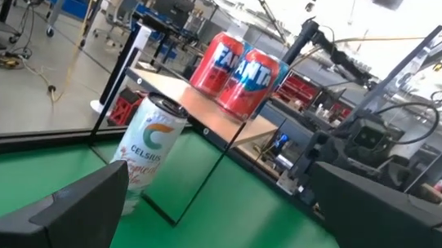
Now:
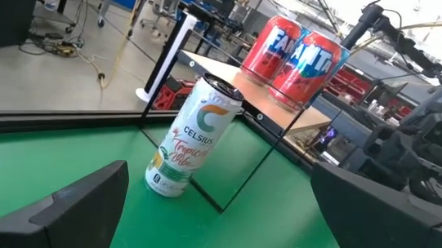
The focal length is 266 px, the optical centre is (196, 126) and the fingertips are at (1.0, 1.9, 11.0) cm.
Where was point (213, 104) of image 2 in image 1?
[158, 123]
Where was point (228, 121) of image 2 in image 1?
[175, 137]
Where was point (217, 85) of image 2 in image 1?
[162, 103]
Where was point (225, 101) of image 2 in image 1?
[169, 119]
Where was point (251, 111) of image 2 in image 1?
[198, 126]
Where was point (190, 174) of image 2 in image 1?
[141, 191]
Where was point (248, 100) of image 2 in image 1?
[195, 116]
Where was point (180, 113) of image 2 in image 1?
[127, 132]
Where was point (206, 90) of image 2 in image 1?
[151, 109]
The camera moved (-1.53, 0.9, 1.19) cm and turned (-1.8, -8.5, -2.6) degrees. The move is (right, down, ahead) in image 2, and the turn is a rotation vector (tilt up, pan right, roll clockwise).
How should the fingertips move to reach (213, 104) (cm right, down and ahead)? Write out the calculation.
Match in image 1: (158, 123)
Lens distortion: small
Without the rotation = (158, 123) rotated by (1.8, 8.5, 2.6) degrees = (198, 114)
Parallax in x = 198 - 213 = -15 px
Pixels from centre = 198 - 196 = 2 px
Depth = (focal length * move right - pixels from centre * move ahead) / parallax = (266 * (-1.53) - 2 * 1.19) / (-15) = (-406.98 - 2.38) / (-15) = -409.36 / (-15) = 27.3 cm
Right of the camera = (x - centre x) * depth / focal length = (213 - 196) * 27.3 / 266 = 1.7 cm
Down from the camera = (y - centre y) * depth / focal length = (104 - 126) * 27.3 / 266 = -2.3 cm
Offset = (right, down, depth) - fingertips = (1.7, -2.3, 27.3) - (1.0, 1.9, 11.0) = (0.7, -4.2, 16.3) cm
Would closing now pinch that exact spot? no
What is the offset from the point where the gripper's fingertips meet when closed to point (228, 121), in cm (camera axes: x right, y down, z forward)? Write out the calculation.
Match in image 1: (175, 137)
Lens distortion: small
Without the rotation = (175, 137) rotated by (1.8, 8.5, 2.6) degrees = (214, 129)
Parallax in x = 214 - 228 = -14 px
Pixels from centre = 214 - 196 = 18 px
Depth = (focal length * move right - pixels from centre * move ahead) / parallax = (266 * (-1.53) - 18 * 1.19) / (-14) = (-406.98 - 21.42) / (-14) = -428.4 / (-14) = 30.6 cm
Right of the camera = (x - centre x) * depth / focal length = (228 - 196) * 30.6 / 266 = 3.7 cm
Down from the camera = (y - centre y) * depth / focal length = (121 - 126) * 30.6 / 266 = -0.6 cm
Offset = (right, down, depth) - fingertips = (3.7, -0.6, 30.6) - (1.0, 1.9, 11.0) = (2.7, -2.5, 19.6) cm
Would closing now pinch that exact spot? no
